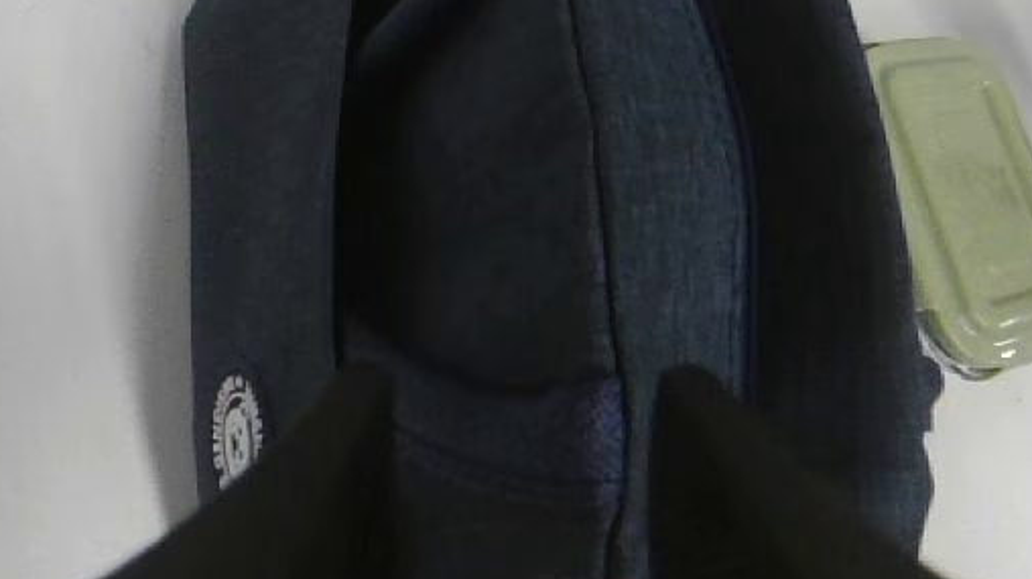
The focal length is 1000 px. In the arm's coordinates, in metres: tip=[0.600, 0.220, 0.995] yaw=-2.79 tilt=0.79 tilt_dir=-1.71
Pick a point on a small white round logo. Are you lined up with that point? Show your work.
Small white round logo: pixel (232, 425)
Where the gripper would land, going straight down: (210, 454)
Offset right in the image ≈ -0.006 m, ignoring height (the point only appears right of the landing spot because of the viewpoint)
Offset up in the image ≈ 0.007 m
Image right, in the arm's axes = (cos(yaw), sin(yaw)) = (cos(-2.79), sin(-2.79)) = (-0.939, -0.344)
Image up, in the arm's axes = (-sin(yaw), cos(yaw)) = (0.344, -0.939)
Move = offset right × image right + offset up × image up = -0.006 × (-0.939, -0.344) + 0.007 × (0.344, -0.939) = (0.008, -0.005) m
Goal = tip + move = (0.600, 0.220) + (0.008, -0.005) = (0.608, 0.215) m
Length of the move = √(0.008² + (-0.005)²) = 0.009 m
Lined up (within 0.02 m)? 0.009 < 0.02, so yes
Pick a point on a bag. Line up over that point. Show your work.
Bag: pixel (628, 98)
Where the gripper would land, going straight down: (210, 454)
Offset right in the image ≈ 0.033 m
Offset up in the image ≈ 0.058 m
Image right, in the arm's axes = (cos(yaw), sin(yaw)) = (cos(-2.79), sin(-2.79)) = (-0.939, -0.344)
Image up, in the arm's axes = (-sin(yaw), cos(yaw)) = (0.344, -0.939)
Move = offset right × image right + offset up × image up = 0.033 × (-0.939, -0.344) + 0.058 × (0.344, -0.939) = (-0.011, -0.066) m
Goal = tip + move = (0.600, 0.220) + (-0.011, -0.066) = (0.589, 0.154) m
Length of the move = √((-0.011)² + (-0.066)²) = 0.067 m
Lined up before the move (within 0.02 m)? 0.067 ≥ 0.02, so no
